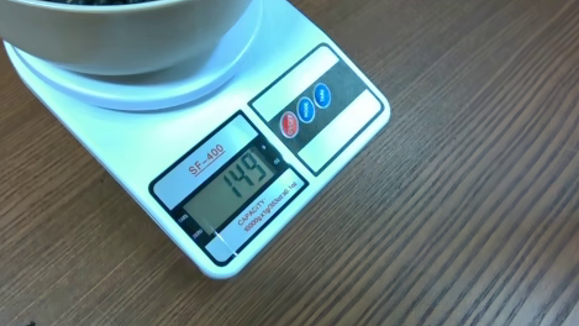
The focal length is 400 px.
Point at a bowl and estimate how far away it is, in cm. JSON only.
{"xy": [101, 40], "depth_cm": 14.5}
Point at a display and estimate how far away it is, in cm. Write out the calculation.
Position in the image: (249, 172)
Opposite edges: (197, 220), (264, 160)
Apparent span = √((264 − 197)² + (220 − 160)²) = 90 px
True span ≈ 4.9 cm
Depth = focal length × true span ÷ apparent span = 400 × 4.9 ÷ 90 = 21.8 cm
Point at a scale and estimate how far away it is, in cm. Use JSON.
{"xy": [225, 133], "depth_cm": 21.4}
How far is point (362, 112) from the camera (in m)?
0.235
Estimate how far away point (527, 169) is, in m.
0.261
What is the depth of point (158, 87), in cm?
20.2
